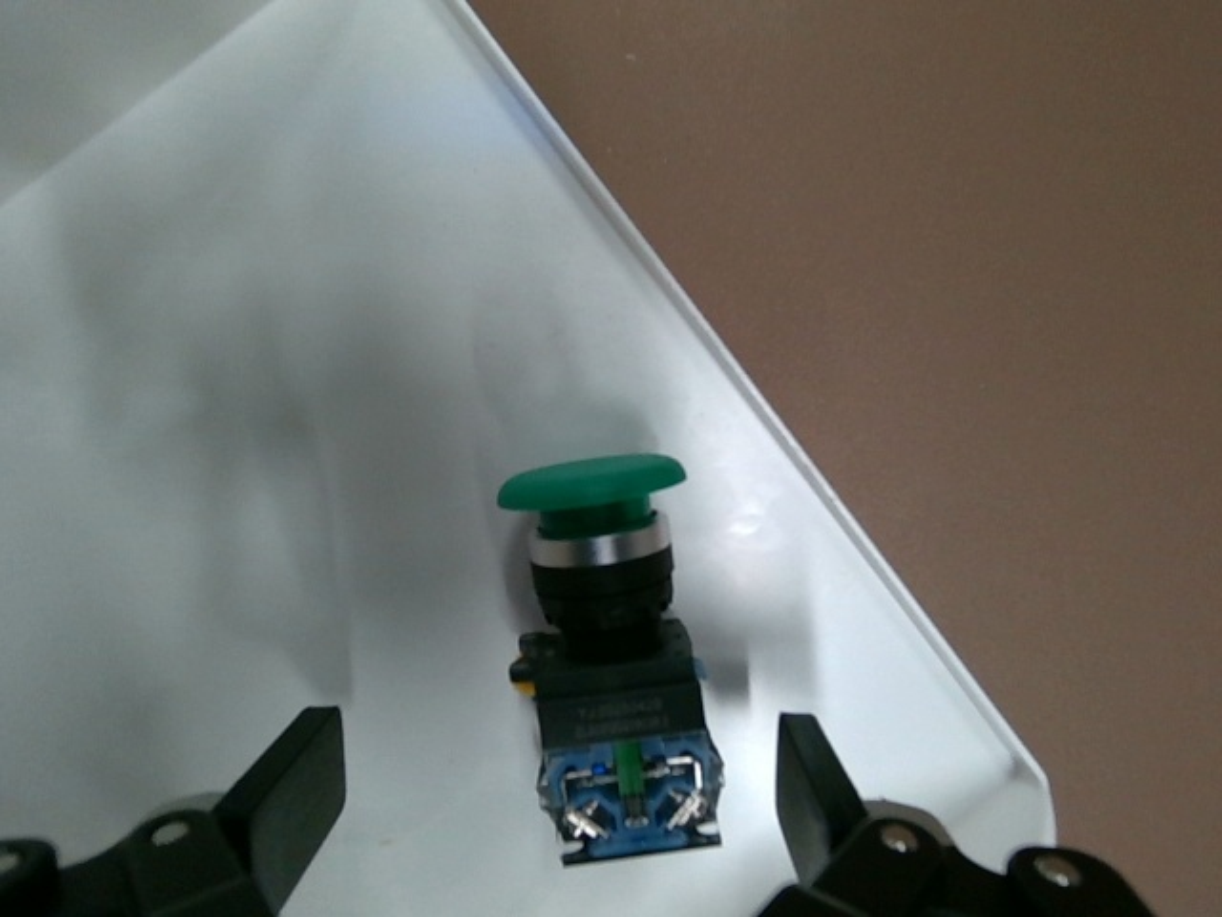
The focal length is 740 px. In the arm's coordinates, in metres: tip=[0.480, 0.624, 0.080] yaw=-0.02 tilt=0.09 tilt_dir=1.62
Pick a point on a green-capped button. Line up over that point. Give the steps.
Green-capped button: at (587, 497)
Going straight down, the gripper lands at: (567, 730)
Offset right in the image ≈ 0.006 m
Offset up in the image ≈ 0.053 m
Image right, in the arm's axes = (cos(yaw), sin(yaw)) = (cos(-0.02), sin(-0.02)) = (1.000, -0.020)
Image up, in the arm's axes = (-sin(yaw), cos(yaw)) = (0.020, 1.000)
Move = offset right × image right + offset up × image up = 0.006 × (1.000, -0.020) + 0.053 × (0.020, 1.000) = (0.007, 0.053) m
Goal = tip + move = (0.480, 0.624) + (0.007, 0.053) = (0.487, 0.677) m
Length of the move = √(0.007² + 0.053²) = 0.053 m
Already lined up (within 0.02 m)? 0.053 ≥ 0.02, so no
